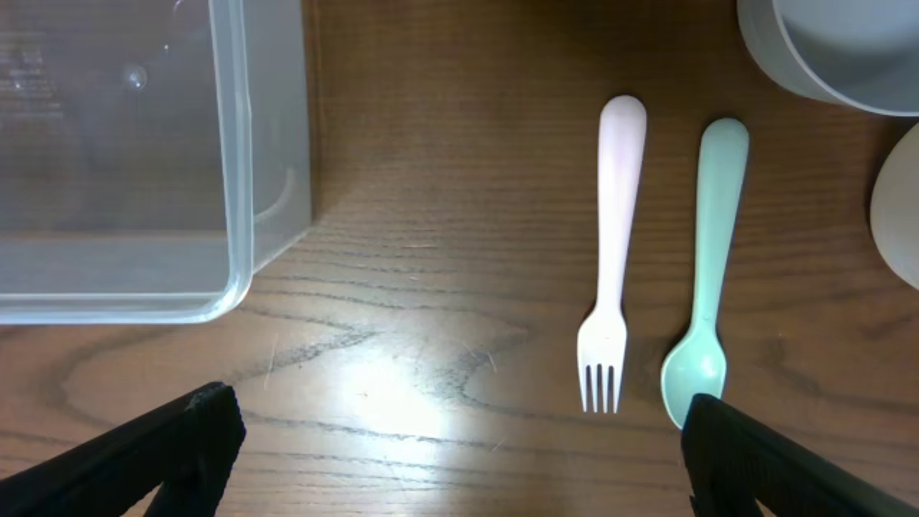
in-plane offset from the gripper's centerline to the container @ [154, 131]:
left by 15.4 centimeters, up by 3.1 centimeters
TCP lateral offset to the pale teal spoon @ [694, 372]:
right by 12.6 centimeters
approach-axis distance from the jaw tips to the pink utensil handle @ [623, 117]:
15.6 centimeters
axial distance tip to the pale teal spoon @ [694, 372]:
12.7 centimeters
gripper approach distance the container @ [154, 131]:
16.8 centimeters
lateral correction for the pink utensil handle @ [623, 117]:
right
